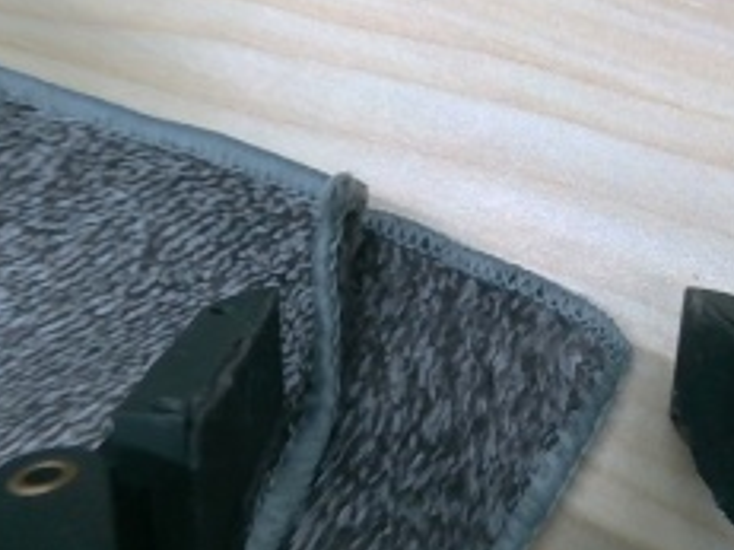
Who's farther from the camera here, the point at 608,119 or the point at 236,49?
point at 236,49
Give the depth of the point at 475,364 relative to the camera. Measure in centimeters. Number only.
11.2
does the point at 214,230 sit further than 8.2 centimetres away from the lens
yes
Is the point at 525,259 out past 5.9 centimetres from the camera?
yes
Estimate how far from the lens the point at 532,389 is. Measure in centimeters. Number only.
10.9
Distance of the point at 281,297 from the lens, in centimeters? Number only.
10.3
